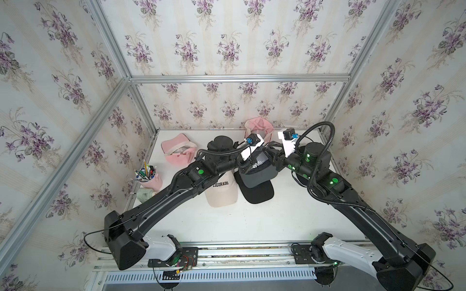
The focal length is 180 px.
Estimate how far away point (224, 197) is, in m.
0.921
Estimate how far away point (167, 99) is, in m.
1.096
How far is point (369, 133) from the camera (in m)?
0.888
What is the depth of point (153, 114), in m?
1.176
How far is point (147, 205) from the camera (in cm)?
42.8
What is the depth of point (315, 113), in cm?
119.5
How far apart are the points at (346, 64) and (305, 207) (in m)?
0.784
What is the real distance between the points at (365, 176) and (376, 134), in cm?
22.6
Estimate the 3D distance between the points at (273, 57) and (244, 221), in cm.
84.5
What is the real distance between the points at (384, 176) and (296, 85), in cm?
63.5
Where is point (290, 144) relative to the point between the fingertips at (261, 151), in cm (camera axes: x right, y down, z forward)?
8.0, -2.5, -8.3
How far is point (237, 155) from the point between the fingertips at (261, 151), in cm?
12.5
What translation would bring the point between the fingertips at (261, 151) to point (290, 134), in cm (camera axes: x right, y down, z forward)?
7.6, -5.5, -10.2
